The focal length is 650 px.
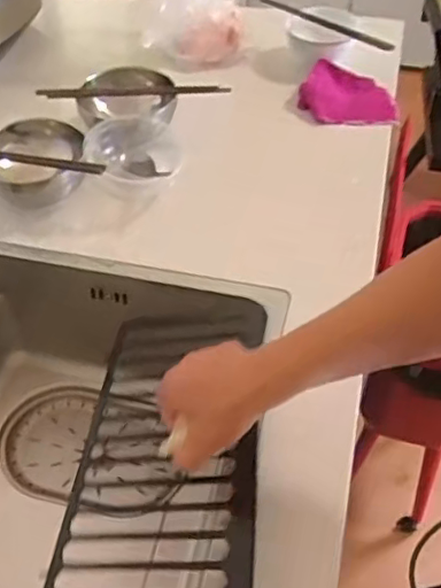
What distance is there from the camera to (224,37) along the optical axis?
3.303 feet

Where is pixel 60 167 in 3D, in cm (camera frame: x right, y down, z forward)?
(-18.9, -14.9, 75.9)

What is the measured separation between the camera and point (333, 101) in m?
0.928

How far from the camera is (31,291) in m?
0.790

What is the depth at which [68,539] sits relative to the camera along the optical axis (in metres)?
0.537

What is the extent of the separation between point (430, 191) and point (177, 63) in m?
1.054

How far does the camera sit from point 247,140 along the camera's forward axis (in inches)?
35.58

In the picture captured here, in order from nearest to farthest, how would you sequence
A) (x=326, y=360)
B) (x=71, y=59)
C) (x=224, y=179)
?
(x=326, y=360) → (x=224, y=179) → (x=71, y=59)

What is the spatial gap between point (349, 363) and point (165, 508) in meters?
0.200

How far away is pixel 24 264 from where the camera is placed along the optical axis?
0.766m

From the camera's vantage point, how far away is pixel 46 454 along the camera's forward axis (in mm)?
825

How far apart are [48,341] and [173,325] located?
22.3 centimetres

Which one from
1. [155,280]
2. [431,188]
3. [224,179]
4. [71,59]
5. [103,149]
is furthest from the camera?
[431,188]

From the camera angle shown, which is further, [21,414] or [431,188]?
[431,188]

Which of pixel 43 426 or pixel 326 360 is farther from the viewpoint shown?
pixel 43 426

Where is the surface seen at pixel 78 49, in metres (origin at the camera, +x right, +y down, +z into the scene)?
(-0.238, -0.408, 1.087)

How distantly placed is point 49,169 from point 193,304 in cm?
23.6

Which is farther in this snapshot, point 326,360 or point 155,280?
point 155,280

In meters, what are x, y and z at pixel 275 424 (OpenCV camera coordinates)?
(0.049, 0.118, 0.588)

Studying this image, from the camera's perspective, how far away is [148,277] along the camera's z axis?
74.3 cm

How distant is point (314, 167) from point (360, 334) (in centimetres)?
50.3

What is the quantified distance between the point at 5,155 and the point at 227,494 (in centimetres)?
48.7

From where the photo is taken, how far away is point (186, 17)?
3.229 feet
